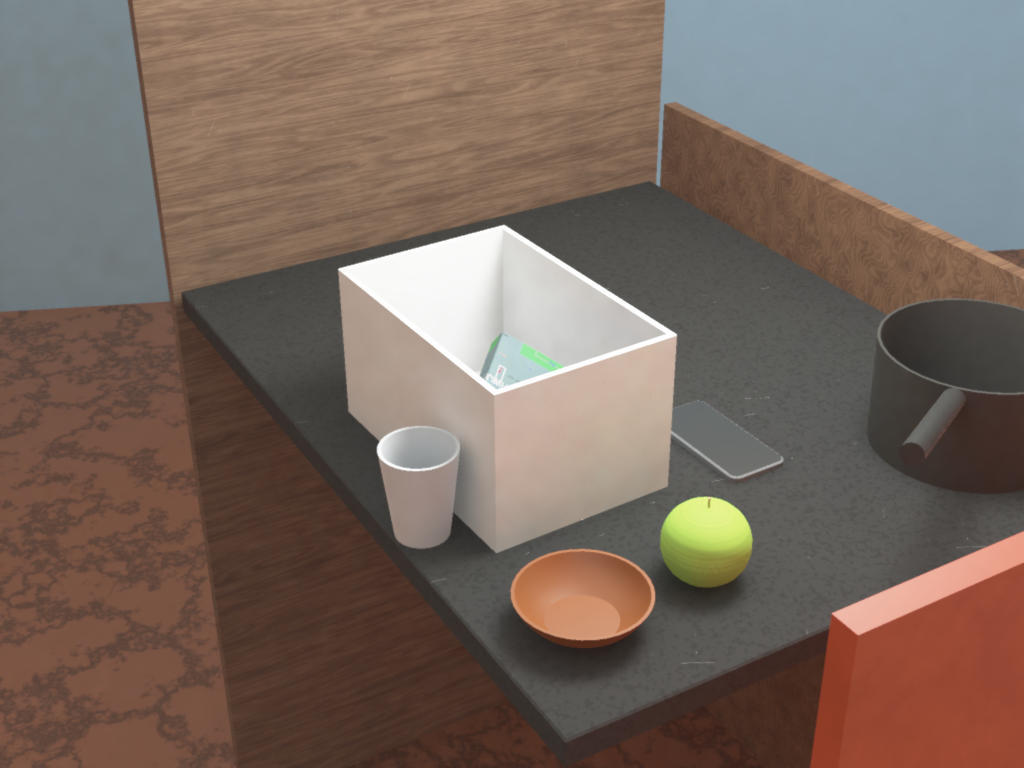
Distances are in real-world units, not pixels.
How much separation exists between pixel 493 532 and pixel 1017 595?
59.6 cm

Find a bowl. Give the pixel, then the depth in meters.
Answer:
(582, 597), 1.244 meters

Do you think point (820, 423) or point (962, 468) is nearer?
point (962, 468)

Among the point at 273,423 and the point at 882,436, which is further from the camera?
the point at 273,423

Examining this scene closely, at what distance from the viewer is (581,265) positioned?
6.035 feet

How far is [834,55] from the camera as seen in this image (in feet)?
12.01

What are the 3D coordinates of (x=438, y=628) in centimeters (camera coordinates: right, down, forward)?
(-11.8, 39.3, 227.3)

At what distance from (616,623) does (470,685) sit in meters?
1.21

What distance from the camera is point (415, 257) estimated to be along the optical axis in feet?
4.85

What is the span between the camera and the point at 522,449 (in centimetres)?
126.8

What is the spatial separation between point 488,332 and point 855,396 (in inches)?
16.13

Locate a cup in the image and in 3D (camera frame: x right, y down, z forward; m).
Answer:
[420, 489], at (-0.082, 0.095, 1.270)

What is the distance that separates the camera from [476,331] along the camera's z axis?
156.8cm

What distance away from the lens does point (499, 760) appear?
2317 millimetres

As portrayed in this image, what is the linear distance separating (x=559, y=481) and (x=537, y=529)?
0.168 feet

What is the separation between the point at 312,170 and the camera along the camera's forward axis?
5.898 feet

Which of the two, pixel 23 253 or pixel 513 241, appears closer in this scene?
pixel 513 241

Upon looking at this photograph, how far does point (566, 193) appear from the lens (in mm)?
2021

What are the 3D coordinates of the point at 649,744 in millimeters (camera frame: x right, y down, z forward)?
(228, 598, 2346)
